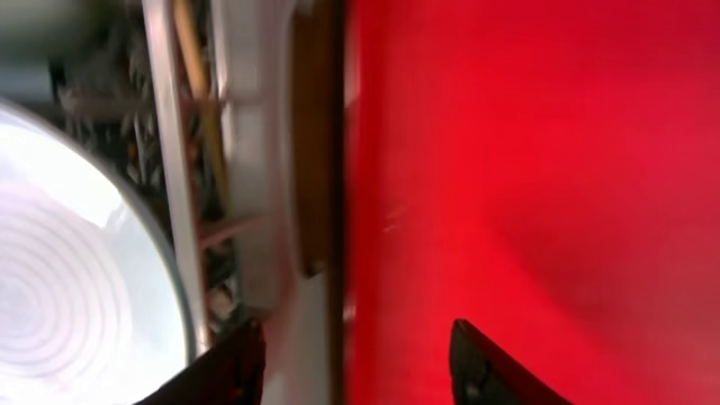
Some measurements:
Operator: Give me the depth of the spot at (421, 154). Use cm. Return JSON.
Robot: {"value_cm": 20}
Operator: Estimate the camera's range to the spot at (345, 86). Use cm. Return JSON.
Robot: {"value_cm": 19}
Operator: Camera-to-spot at (493, 244) range (cm)? Return JSON.
Robot: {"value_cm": 19}
Operator: What's the length of the vector from the spot at (421, 154) to the spot at (649, 142) (cm)? Return JSON.
Robot: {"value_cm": 10}
Operator: Depth of the spot at (649, 142) from the viewer (cm)? Return JSON.
Robot: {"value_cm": 16}
Operator: How far off is the spot at (647, 129) from whoever took this picture (cm)? Return JSON.
Robot: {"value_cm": 16}
Operator: What depth does the camera see the spot at (352, 113) at (cm)? Return JSON.
Robot: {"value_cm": 19}
